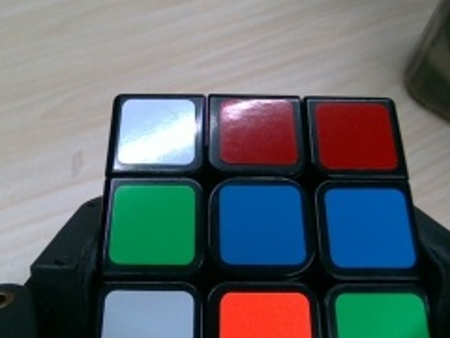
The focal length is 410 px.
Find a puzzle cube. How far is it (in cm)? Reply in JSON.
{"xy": [261, 246], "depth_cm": 7.6}
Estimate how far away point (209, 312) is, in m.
0.071
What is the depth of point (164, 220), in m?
0.079
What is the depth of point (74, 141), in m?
0.233
